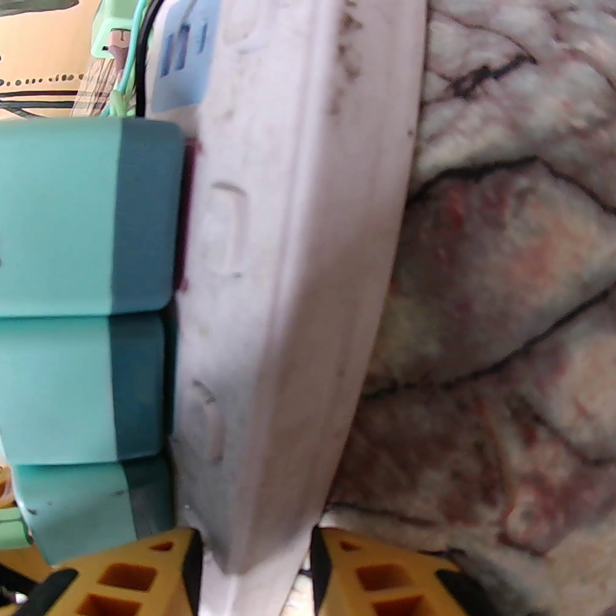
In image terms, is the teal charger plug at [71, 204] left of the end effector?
Yep
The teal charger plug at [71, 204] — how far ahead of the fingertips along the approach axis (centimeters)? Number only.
1.1
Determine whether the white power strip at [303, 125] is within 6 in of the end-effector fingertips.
Yep
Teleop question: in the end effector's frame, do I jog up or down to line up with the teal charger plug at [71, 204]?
up
